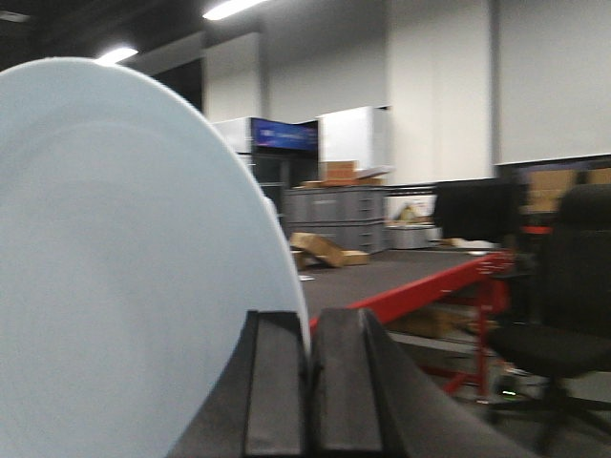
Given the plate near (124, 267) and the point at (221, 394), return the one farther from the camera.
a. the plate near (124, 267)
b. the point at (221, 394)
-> a.
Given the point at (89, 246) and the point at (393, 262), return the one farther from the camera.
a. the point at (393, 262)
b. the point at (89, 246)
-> a.
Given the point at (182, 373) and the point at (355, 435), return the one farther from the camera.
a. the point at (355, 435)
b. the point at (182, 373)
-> b.
